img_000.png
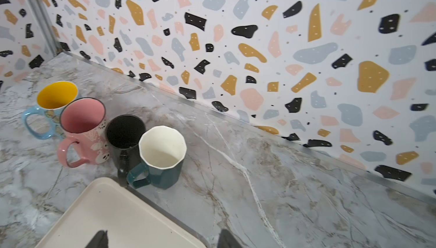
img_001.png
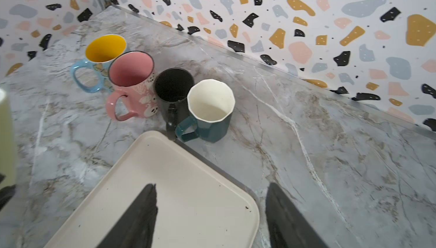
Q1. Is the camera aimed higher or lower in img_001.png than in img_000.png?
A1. Lower

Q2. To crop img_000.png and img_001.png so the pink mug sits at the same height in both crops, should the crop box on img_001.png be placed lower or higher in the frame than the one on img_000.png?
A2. Higher

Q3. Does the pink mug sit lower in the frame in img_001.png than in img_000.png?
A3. No

